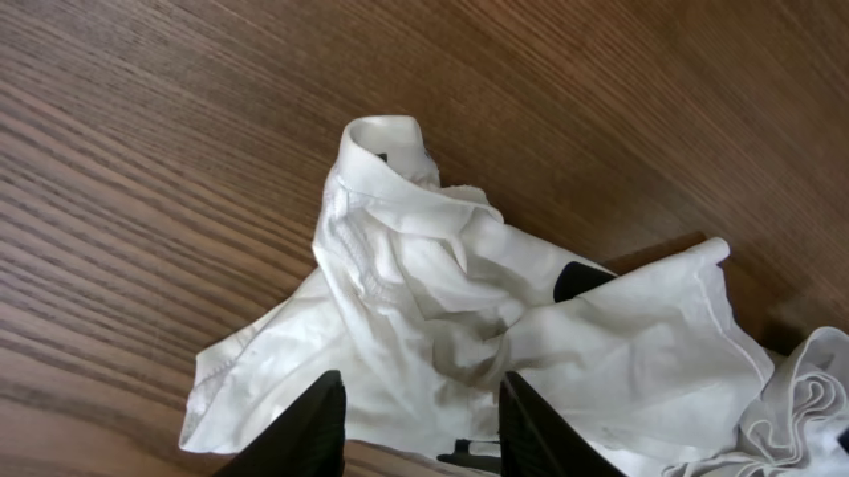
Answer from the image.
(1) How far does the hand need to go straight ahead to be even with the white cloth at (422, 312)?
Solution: 9.6 centimeters.
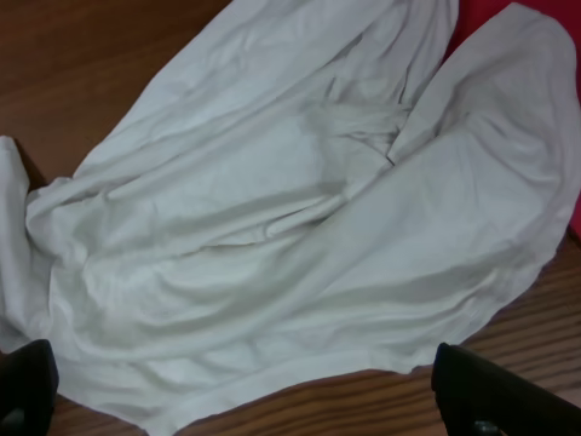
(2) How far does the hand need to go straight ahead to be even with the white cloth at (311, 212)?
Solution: 21.6 centimeters.
